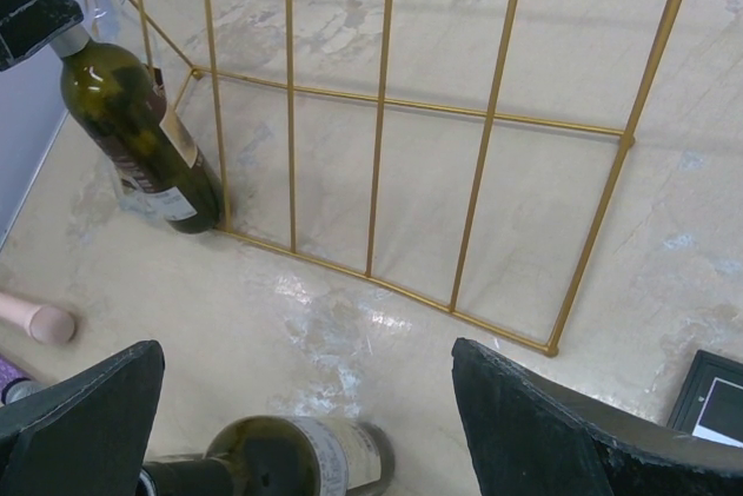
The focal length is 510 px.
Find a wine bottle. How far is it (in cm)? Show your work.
Location: (117, 105)
Opposite edges: (106, 152), (171, 107)
Span in the image = sqrt((171 - 106)^2 + (152 - 107)^2) = 79 px
Real span ≈ 7.0 cm
Distance = focal length * real span / span in the image = 510 * 7.0 / 79 = 45.2 cm
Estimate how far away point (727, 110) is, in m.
0.41
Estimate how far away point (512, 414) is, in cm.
11.6
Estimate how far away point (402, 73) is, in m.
0.55
